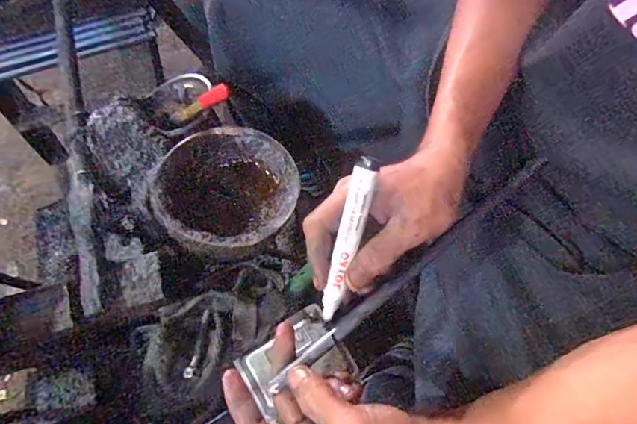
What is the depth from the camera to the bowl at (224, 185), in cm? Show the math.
Opposite edges: (148, 191), (301, 191)
Physical size parallel to the image plane ≈ 14.1 cm
Size in the image = 301 − 148 = 153 px
Focal length ≈ 420 px
Depth = focal length × physical size ÷ size in the image = 420 × 14.1 ÷ 153 = 38.7 cm
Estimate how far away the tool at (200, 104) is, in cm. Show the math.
Opposite edges: (178, 114), (229, 89)
Physical size parallel to the image plane ≈ 4.9 cm
Size in the image = √((229 − 178)² + (114 − 89)²) = 57 px
Depth = focal length × physical size ÷ size in the image = 420 × 4.9 ÷ 57 = 36.1 cm
